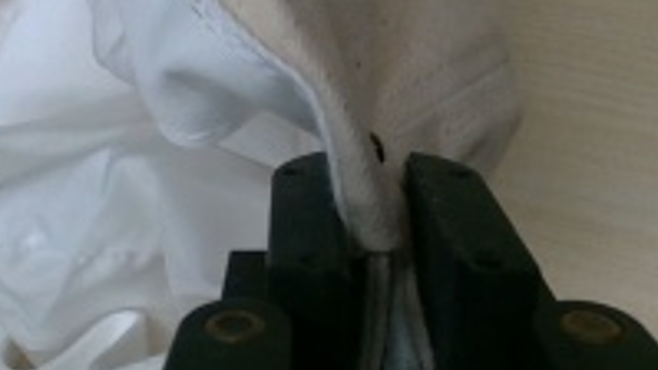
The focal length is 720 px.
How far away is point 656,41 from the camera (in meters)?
0.19

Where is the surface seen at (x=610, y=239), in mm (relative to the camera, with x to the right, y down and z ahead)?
(77, 15, 199)

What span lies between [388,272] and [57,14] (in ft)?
0.52

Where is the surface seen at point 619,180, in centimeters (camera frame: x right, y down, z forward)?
(7.8, -0.1, 19.6)

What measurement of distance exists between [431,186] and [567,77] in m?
0.12

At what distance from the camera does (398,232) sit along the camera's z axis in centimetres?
9.4

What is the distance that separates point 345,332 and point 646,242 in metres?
0.14

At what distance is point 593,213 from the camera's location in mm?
199

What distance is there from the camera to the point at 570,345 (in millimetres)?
69

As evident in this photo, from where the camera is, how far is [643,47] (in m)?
0.19

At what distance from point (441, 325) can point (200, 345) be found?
0.093ft

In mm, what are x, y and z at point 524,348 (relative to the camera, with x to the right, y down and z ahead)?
(20, 17, 75)

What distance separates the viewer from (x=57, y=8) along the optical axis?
209 millimetres

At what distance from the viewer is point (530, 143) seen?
19.9 centimetres

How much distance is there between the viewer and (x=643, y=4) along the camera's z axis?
0.609 ft

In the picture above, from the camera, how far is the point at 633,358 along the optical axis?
0.220 feet
